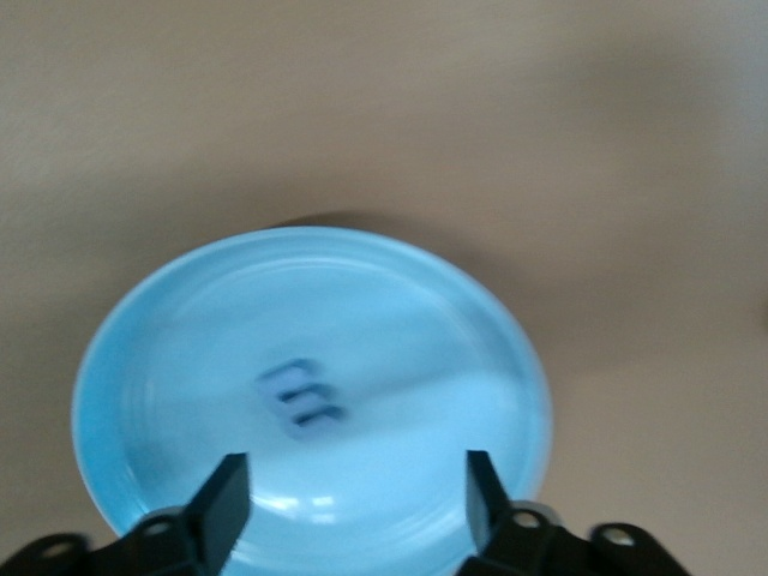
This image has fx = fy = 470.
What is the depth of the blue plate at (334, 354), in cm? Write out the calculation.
True size ~ 19.5 cm
Edges: (75, 401), (547, 401)
Size in pixels = 547 - 75 = 472 px
Depth = focal length * true size / size in pixels = 470 * 19.5 / 472 = 19.4 cm
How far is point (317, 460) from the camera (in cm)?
22.7
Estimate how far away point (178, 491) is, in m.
0.22
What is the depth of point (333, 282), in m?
0.20
